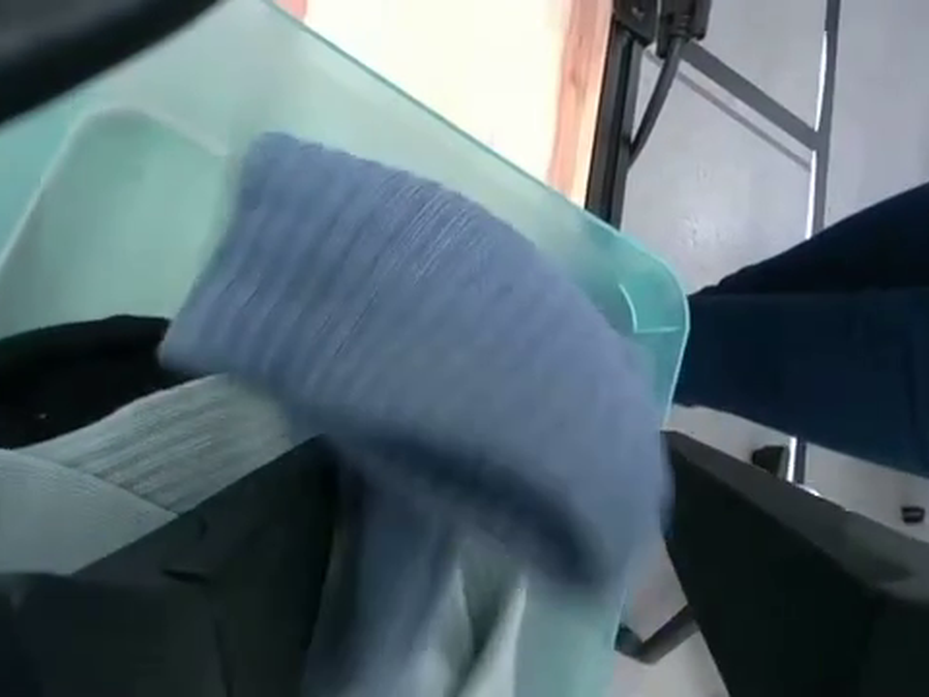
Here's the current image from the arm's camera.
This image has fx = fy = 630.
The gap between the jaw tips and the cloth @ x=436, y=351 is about 3.3cm.
